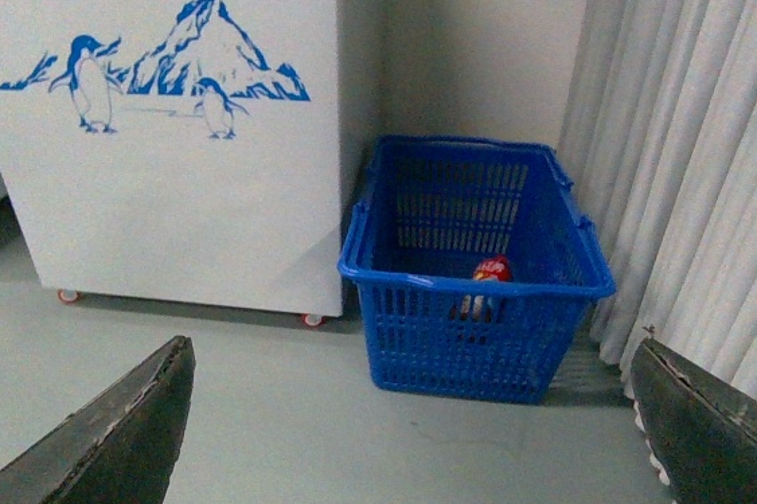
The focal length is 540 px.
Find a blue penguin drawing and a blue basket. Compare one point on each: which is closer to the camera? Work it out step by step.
Blue penguin drawing: pixel (88, 79), depth: about 70.5 cm
Blue basket: pixel (449, 203), depth: about 102.9 cm
Depths: 70.5 < 102.9
Closer to the camera: blue penguin drawing
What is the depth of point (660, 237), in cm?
73.4
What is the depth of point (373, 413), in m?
0.79
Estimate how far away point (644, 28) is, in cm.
73.1
